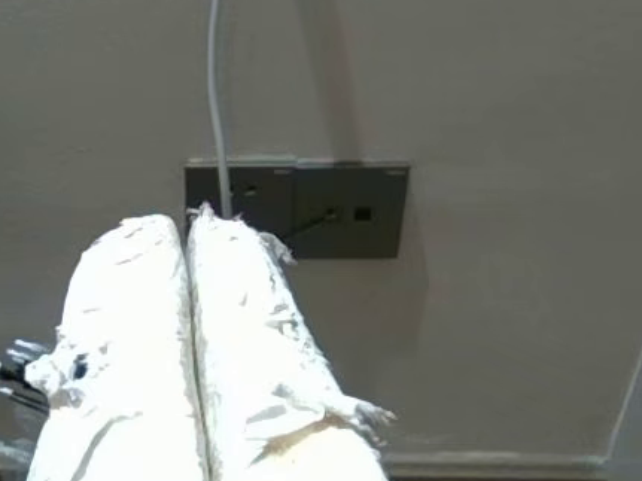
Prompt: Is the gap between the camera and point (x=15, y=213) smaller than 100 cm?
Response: yes

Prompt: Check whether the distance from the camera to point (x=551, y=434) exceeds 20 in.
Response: yes

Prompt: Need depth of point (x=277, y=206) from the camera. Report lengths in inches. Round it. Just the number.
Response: 31

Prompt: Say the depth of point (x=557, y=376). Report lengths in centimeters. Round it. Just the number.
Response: 93

